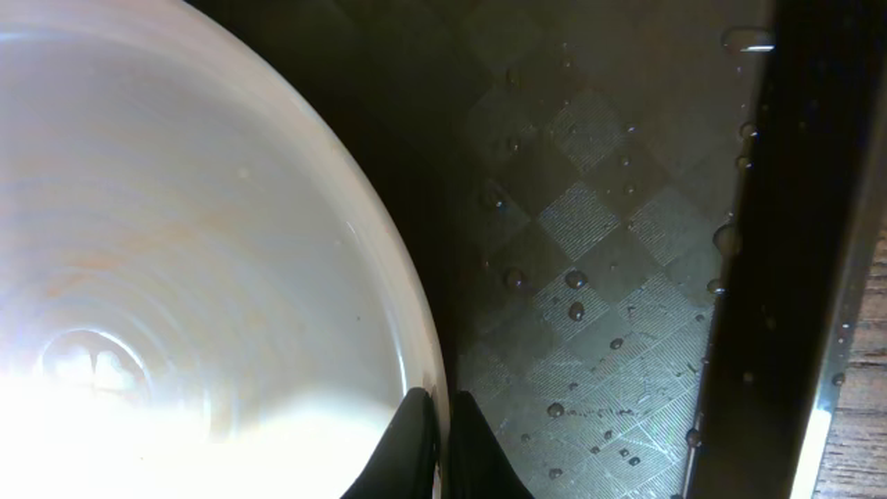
In the wrist view, the vertical jog that puts the tool tip in line with the wet tray at [596, 277] is 2.6 centimetres up.
In the wrist view, the vertical jog that puts the tool tip in line with the plate at [208, 277] is 2.2 centimetres up.
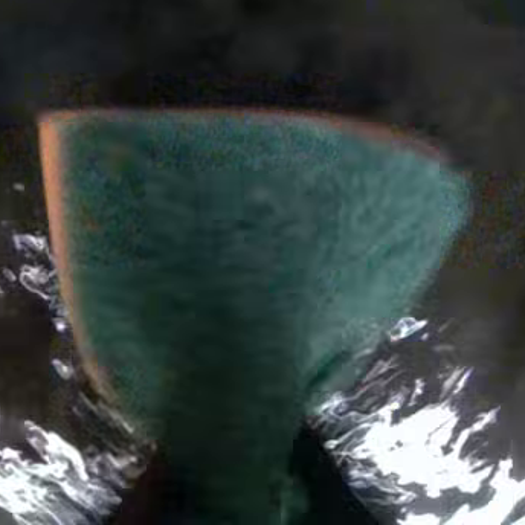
In the wrist view, the vertical jog that puts the tool tip in line with the green sponge at [244, 266] is 3.2 centimetres up.
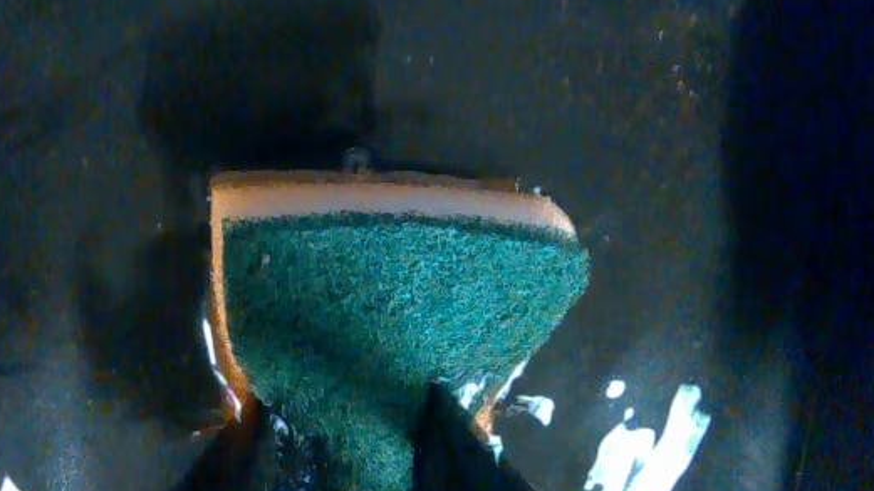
In the wrist view, the vertical jog that puts the tool tip in line with the sponge at [388, 297] is 2.8 centimetres up.
